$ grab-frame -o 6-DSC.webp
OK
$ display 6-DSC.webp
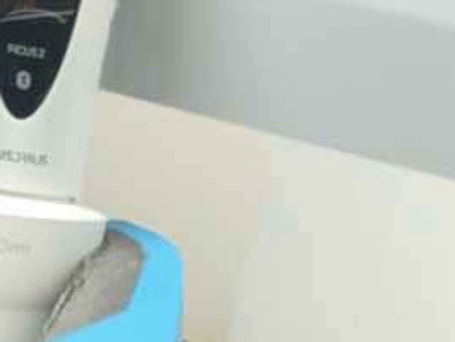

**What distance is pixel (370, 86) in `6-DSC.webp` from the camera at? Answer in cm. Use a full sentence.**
Measured from the camera, pixel (370, 86) in `6-DSC.webp` is 18.9 centimeters away.

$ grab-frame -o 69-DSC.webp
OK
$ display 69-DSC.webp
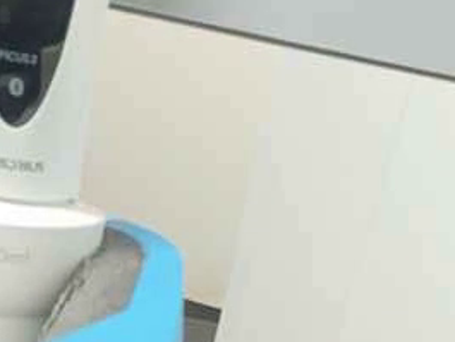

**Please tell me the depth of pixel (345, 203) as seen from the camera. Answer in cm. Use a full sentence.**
In camera coordinates, pixel (345, 203) has a depth of 36.6 centimeters.

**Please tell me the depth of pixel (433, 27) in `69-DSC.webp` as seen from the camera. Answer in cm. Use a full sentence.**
The camera is separated from pixel (433, 27) in `69-DSC.webp` by 17.2 centimeters.

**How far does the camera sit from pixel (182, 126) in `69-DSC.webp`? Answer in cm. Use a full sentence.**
The depth at pixel (182, 126) in `69-DSC.webp` is 87.3 centimeters.

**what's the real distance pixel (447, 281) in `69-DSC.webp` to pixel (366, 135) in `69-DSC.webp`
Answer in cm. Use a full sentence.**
The real-world distance between pixel (447, 281) in `69-DSC.webp` and pixel (366, 135) in `69-DSC.webp` is approximately 9.2 centimeters.

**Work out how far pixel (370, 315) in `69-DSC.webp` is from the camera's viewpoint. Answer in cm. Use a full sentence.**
By my estimate, pixel (370, 315) in `69-DSC.webp` is 33.6 centimeters from the camera.

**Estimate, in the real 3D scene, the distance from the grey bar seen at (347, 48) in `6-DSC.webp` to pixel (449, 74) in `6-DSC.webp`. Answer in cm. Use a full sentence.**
The 3D distance between the grey bar seen at (347, 48) in `6-DSC.webp` and pixel (449, 74) in `6-DSC.webp` comes to 2.6 centimeters.

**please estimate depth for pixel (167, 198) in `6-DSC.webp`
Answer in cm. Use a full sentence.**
Along the camera's viewing axis, pixel (167, 198) in `6-DSC.webp` is 90.3 centimeters out.

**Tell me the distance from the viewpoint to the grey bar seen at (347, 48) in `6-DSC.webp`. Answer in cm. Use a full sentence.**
Relative to the camera, the grey bar seen at (347, 48) in `6-DSC.webp` sits at a depth of 18.9 centimeters.

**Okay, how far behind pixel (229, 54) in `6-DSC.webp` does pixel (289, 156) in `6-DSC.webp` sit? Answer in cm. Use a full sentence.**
Along the optical axis, pixel (289, 156) in `6-DSC.webp` is offset behind pixel (229, 54) in `6-DSC.webp` by 27.3 centimeters.

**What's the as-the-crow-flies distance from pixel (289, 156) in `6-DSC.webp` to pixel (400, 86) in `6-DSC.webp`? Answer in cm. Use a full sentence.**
The distance separating pixel (289, 156) in `6-DSC.webp` and pixel (400, 86) in `6-DSC.webp` is roughly 27.8 centimeters.

